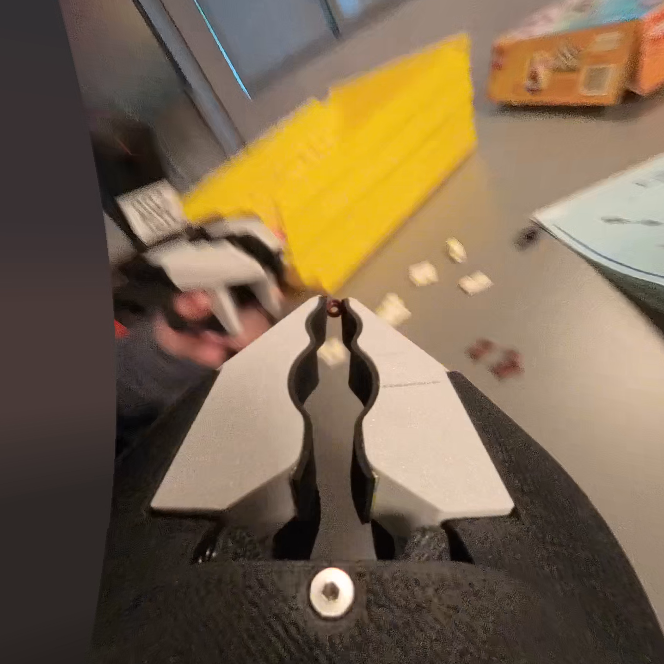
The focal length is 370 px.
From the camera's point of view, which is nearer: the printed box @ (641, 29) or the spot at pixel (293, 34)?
the printed box @ (641, 29)
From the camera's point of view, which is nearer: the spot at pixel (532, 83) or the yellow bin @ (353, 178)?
the yellow bin @ (353, 178)
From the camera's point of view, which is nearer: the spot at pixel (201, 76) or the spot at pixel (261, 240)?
the spot at pixel (261, 240)
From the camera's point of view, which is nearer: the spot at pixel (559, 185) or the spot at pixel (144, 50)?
the spot at pixel (559, 185)
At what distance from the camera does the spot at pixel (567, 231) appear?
25.3cm
